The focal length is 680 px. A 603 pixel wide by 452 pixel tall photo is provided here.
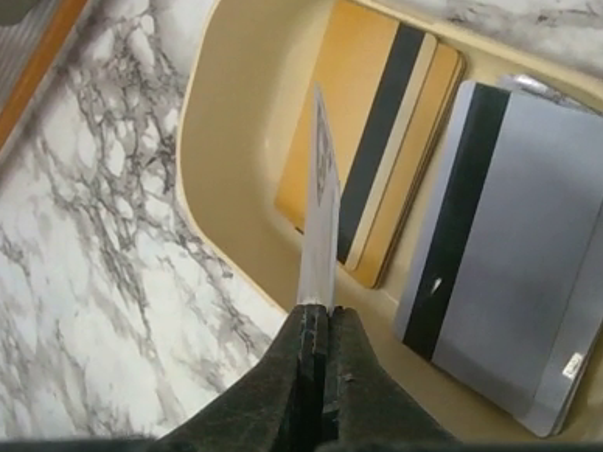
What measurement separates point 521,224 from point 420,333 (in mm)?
50

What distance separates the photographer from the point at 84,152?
0.447m

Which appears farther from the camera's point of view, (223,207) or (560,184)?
(223,207)

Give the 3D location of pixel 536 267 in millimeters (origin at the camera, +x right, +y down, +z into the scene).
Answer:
(65, 12, 180)

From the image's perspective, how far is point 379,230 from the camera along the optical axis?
0.230m

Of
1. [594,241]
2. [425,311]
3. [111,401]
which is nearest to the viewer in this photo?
[594,241]

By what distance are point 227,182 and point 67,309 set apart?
0.251 m

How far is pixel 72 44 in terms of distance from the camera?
460 mm

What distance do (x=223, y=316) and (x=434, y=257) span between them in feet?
0.471

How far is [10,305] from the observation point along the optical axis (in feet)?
1.853

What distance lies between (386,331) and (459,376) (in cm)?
3.1

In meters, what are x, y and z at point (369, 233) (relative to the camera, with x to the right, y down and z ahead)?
(0.024, 0.003, 0.234)

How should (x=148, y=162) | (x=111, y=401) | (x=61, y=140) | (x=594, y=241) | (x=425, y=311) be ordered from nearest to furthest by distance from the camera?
(x=594, y=241)
(x=425, y=311)
(x=148, y=162)
(x=111, y=401)
(x=61, y=140)

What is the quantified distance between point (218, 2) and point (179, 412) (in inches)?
8.39

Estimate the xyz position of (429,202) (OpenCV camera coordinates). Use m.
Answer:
(0.040, -0.007, 0.209)

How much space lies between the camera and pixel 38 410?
1.712 feet

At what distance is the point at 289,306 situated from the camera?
0.218 metres

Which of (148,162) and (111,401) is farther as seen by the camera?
(111,401)

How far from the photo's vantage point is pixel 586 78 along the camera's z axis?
13.7 centimetres

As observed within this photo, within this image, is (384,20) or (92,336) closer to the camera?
(384,20)

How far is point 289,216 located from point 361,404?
18.1 centimetres

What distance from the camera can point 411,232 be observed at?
0.733ft

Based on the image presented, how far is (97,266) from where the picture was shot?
43.2 centimetres
